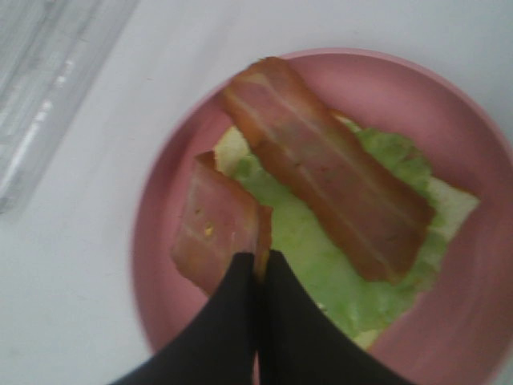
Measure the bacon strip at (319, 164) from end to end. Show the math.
Actual size: about 13.0 cm
Endpoints: (233, 78), (414, 258)
Apparent size = sqrt((414 - 233)^2 + (258 - 78)^2) = 255 px
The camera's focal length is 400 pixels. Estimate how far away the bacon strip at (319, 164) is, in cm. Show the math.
Depth = focal length * actual size / apparent size = 400 * 13.0 / 255 = 20.4 cm
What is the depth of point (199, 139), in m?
0.22
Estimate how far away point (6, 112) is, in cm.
25.7
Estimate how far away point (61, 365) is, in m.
0.24
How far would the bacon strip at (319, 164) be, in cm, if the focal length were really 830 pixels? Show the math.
Depth = focal length * actual size / apparent size = 830 * 13.0 / 255 = 42.3 cm
